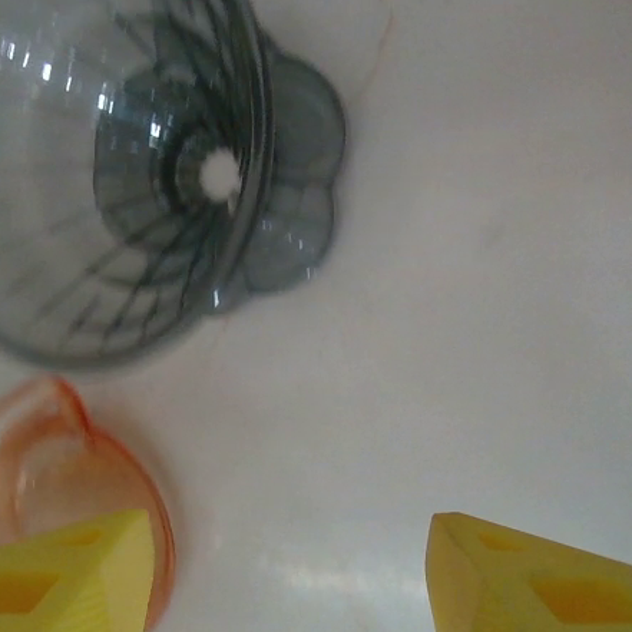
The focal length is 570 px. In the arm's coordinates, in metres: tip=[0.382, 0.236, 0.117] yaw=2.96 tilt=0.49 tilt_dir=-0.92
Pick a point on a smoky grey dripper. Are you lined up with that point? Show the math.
Smoky grey dripper: at (92, 165)
Spot straight below the gripper: (401, 400)
Offset right in the picture ≈ -0.086 m
Offset up in the picture ≈ 0.074 m
Picture right, in the arm's axes = (cos(yaw), sin(yaw)) = (cos(2.96), sin(2.96)) = (-0.984, 0.181)
Picture up, in the arm's axes = (-sin(yaw), cos(yaw)) = (-0.181, -0.984)
Move = offset right × picture right + offset up × picture up = -0.086 × (-0.984, 0.181) + 0.074 × (-0.181, -0.984) = (0.071, -0.088) m
Goal = tip + move = (0.382, 0.236) + (0.071, -0.088) = (0.453, 0.148) m
Distance to move = √(0.071² + (-0.088)²) = 0.113 m
Lined up (within 0.02 m)? 0.113 ≥ 0.02, so no
